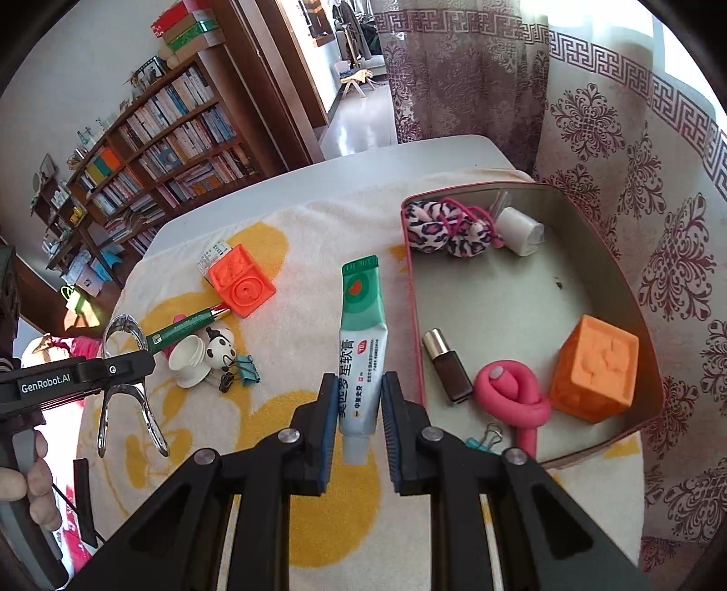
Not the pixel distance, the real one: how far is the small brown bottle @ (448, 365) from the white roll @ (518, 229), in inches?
around 5.8 in
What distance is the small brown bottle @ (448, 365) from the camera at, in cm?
around 19.5 cm
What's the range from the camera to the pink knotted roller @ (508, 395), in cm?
around 17.0 cm
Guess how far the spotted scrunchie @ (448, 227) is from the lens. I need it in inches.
around 9.3 in
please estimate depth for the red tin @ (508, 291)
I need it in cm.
around 23.0 cm
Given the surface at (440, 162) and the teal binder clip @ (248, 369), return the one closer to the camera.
the teal binder clip @ (248, 369)
